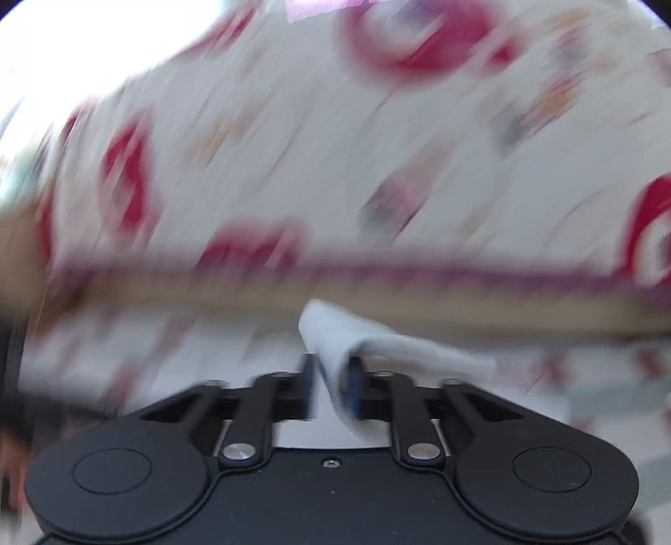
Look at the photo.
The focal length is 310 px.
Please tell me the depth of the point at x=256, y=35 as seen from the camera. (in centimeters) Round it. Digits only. 34
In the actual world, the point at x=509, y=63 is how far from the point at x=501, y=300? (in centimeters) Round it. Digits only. 31
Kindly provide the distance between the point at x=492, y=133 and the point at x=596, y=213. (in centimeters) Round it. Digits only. 17
